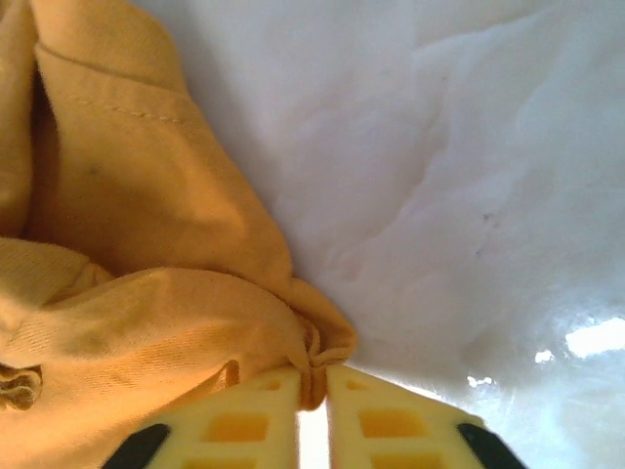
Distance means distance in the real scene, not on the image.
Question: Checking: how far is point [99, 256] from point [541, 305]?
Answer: 11.2 centimetres

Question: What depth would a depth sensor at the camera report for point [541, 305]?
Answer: 8.3 centimetres

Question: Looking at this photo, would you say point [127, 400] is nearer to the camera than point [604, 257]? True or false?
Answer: False

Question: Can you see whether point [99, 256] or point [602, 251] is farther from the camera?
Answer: Point [99, 256]

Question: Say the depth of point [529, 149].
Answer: 7.7 centimetres

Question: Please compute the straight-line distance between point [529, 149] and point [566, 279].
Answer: 2.9 centimetres

